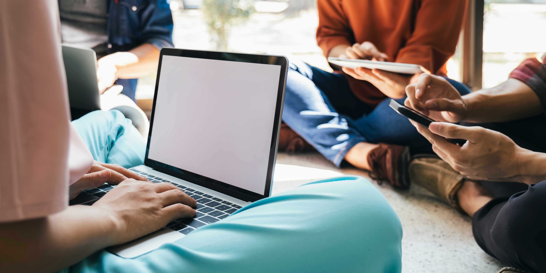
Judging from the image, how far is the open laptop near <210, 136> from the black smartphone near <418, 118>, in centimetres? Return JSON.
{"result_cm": 35.8}
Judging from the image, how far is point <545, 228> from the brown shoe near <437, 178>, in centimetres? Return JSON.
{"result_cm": 43.3}
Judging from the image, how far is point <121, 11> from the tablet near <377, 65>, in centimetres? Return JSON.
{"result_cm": 77.8}
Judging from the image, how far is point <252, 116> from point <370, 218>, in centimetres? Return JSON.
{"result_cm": 23.1}
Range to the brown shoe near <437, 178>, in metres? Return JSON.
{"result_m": 1.033}
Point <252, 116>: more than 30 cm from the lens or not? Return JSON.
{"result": true}
